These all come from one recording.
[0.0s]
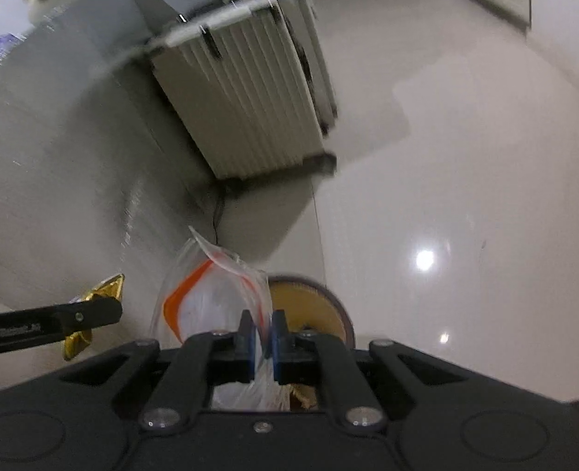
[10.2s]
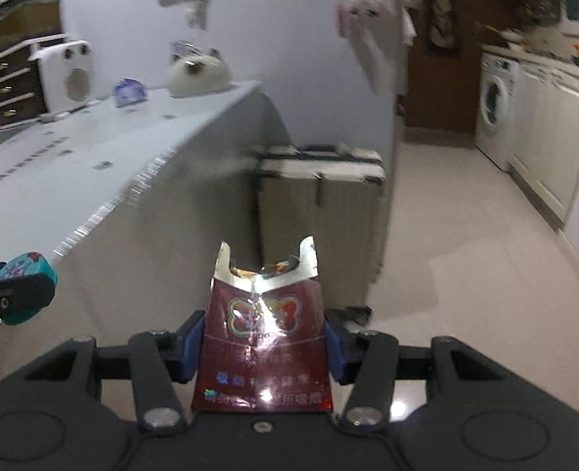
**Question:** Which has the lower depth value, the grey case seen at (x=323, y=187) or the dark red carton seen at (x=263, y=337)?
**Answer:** dark red carton

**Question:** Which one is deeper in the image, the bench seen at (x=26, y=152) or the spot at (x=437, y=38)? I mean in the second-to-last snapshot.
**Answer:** spot at (x=437, y=38)

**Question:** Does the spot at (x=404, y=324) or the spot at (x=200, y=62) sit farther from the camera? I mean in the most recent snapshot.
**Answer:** spot at (x=404, y=324)

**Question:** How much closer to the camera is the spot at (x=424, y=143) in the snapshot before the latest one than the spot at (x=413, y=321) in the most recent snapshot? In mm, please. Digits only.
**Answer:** 153

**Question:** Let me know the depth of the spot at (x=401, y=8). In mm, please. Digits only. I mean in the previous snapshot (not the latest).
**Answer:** 1682

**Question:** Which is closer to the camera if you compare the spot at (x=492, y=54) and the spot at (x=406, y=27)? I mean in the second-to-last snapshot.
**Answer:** spot at (x=492, y=54)

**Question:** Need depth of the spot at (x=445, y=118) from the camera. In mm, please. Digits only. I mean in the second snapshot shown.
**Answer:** 2790

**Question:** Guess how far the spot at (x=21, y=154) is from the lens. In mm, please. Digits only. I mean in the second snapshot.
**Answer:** 572

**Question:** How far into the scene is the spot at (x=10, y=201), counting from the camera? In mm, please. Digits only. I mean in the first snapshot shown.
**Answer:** 320

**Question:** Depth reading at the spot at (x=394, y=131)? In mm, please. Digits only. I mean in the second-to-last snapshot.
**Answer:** 1046

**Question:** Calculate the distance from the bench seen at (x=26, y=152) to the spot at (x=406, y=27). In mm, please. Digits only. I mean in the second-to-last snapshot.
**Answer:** 1797

